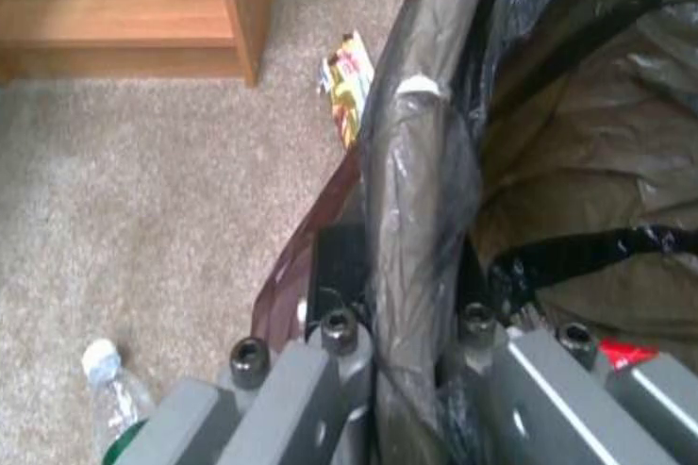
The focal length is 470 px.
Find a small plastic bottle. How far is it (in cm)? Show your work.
Pixel: (120, 398)
Edges: (93, 407), (150, 399)
Apparent size = √((150 - 93)² + (407 - 399)²) = 58 px
Actual size ≈ 6.6 cm
Depth = focal length · actual size / apparent size = 470 · 6.6 / 58 = 53.5 cm
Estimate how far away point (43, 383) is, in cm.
52.9
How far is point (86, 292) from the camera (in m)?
0.56
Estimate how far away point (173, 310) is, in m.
0.54
